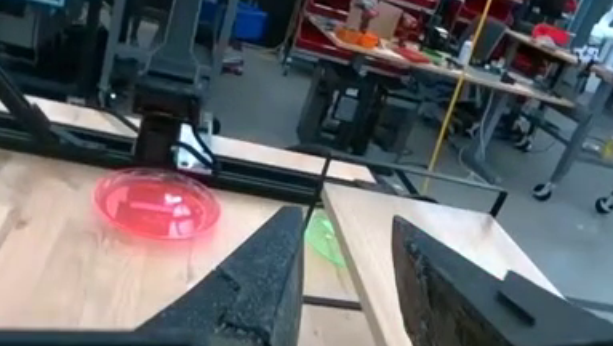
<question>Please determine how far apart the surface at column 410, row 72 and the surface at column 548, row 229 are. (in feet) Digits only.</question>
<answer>4.1</answer>
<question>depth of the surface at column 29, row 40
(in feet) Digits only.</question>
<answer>7.9</answer>
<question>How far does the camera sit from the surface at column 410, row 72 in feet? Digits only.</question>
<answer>10.1</answer>
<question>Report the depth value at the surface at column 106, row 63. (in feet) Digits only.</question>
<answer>8.7</answer>
